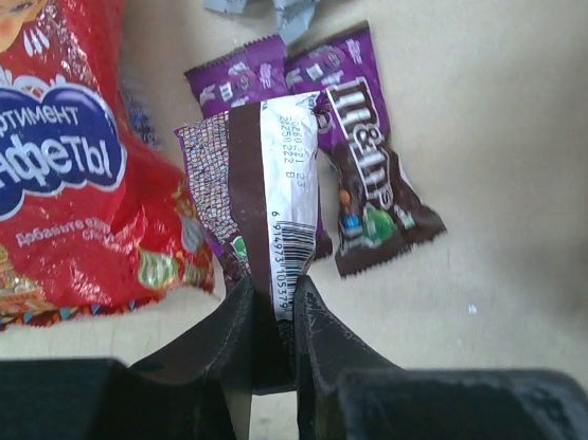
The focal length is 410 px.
The spot at pixel x=125, y=156 and the spot at pixel x=77, y=223: distance? Measure in m. Digits only. 0.063
the depth at the spot at pixel x=125, y=156? Measure in m. Digits only. 0.177
Please report how much more distance separates the camera from the spot at pixel x=553, y=51 than from the spot at pixel x=267, y=120. Measure in m. Digits only. 0.076
Relative to the camera, is the spot at pixel x=197, y=169 farther off than the spot at pixel x=77, y=223? True or false? False
